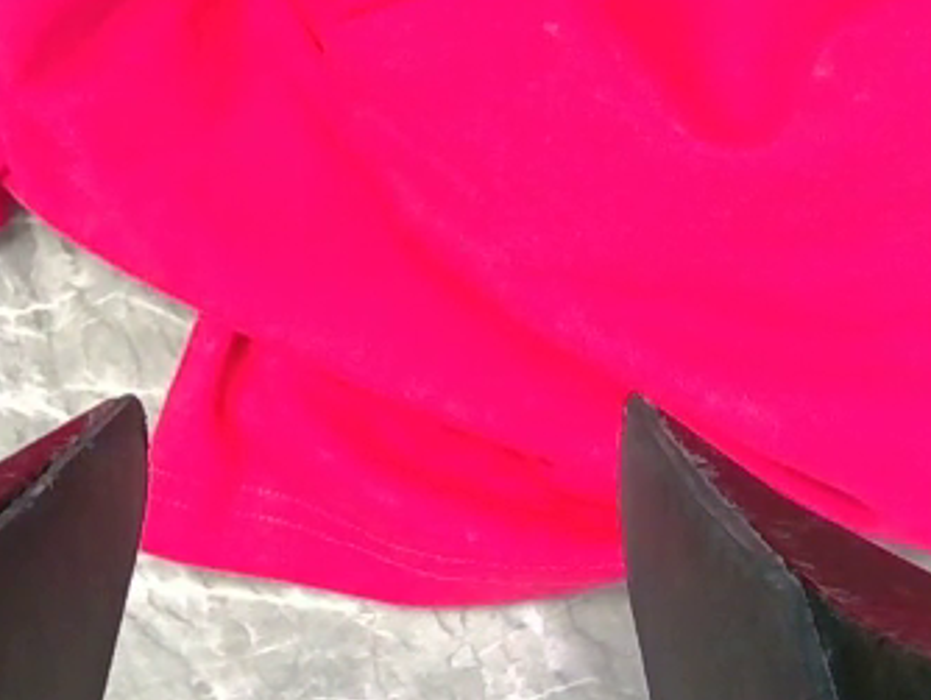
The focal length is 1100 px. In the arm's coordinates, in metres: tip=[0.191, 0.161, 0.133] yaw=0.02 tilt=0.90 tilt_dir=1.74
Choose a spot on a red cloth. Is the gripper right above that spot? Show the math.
Red cloth: pixel (550, 20)
Going straight down, the gripper lands at: (483, 380)
Error right in the image ≈ 0.018 m
Error up in the image ≈ 0.074 m
Image right, in the arm's axes = (cos(yaw), sin(yaw)) = (cos(0.02), sin(0.02)) = (1.000, 0.020)
Image up, in the arm's axes = (-sin(yaw), cos(yaw)) = (-0.020, 1.000)
Move = error right · image right + error up · image up = 0.018 · (1.000, 0.020) + 0.074 · (-0.020, 1.000) = (0.017, 0.074) m
Goal = tip + move = (0.191, 0.161) + (0.017, 0.074) = (0.208, 0.235) m
Length of the move = √(0.017² + 0.074²) = 0.076 m
Lined up (within 0.02 m)? 0.076 ≥ 0.02, so no
